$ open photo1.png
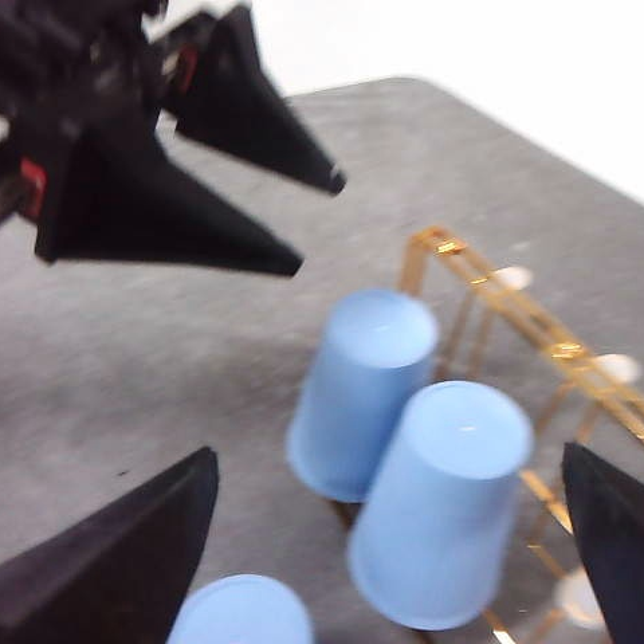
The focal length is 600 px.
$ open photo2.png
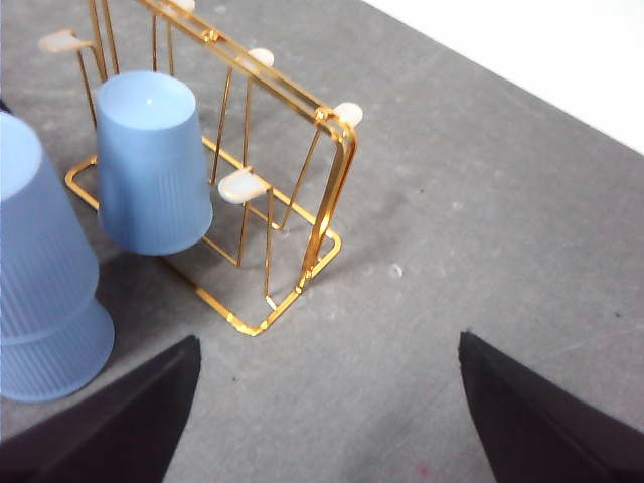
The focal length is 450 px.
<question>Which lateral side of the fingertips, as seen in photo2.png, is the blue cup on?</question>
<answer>left</answer>
